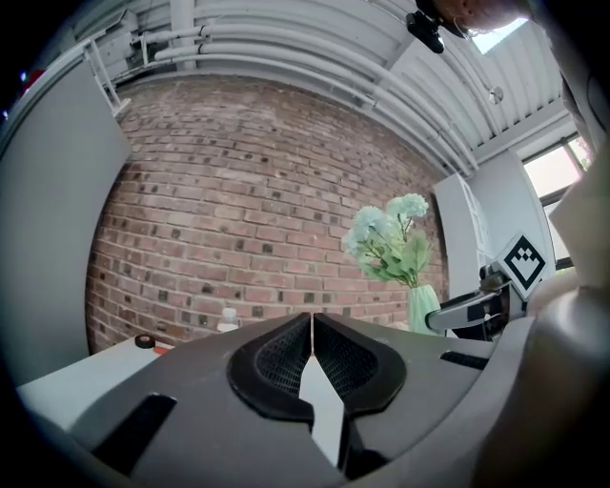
shallower of the point at [274, 314] and the point at [440, 222]: The point at [274, 314].
sensor-to-flowers at [389, 243] distance: 219 mm.
the point at [428, 195] depth (from camera): 1046 mm.
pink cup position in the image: Not visible.
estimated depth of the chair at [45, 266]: Chair not found.
